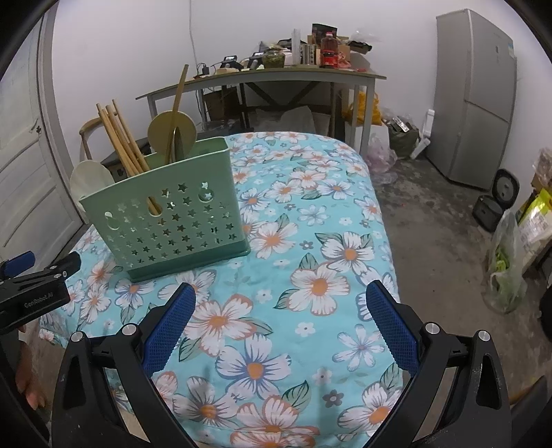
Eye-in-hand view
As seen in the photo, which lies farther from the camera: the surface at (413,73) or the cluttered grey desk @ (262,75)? surface at (413,73)
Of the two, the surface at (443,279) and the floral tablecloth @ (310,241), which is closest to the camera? floral tablecloth @ (310,241)
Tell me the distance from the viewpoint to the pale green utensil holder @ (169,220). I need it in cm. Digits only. 21.3
